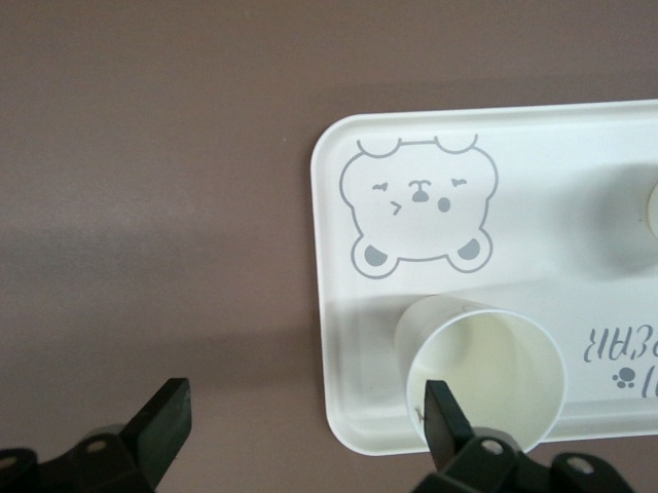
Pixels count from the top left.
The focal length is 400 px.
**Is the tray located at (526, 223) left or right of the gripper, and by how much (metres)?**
right 0.140 m

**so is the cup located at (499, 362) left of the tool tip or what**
nope

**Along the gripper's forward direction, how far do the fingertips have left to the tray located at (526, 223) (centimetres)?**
10.6 cm

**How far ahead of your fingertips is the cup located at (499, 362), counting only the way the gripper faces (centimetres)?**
8.3 cm

